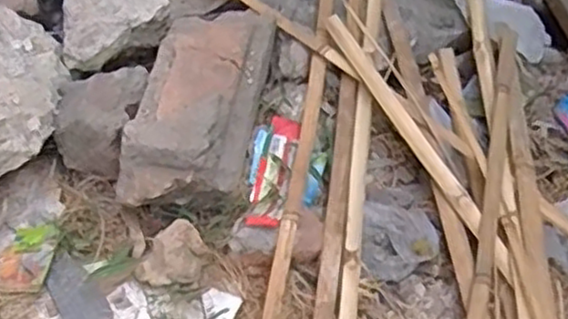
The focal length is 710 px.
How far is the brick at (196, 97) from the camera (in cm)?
100.5
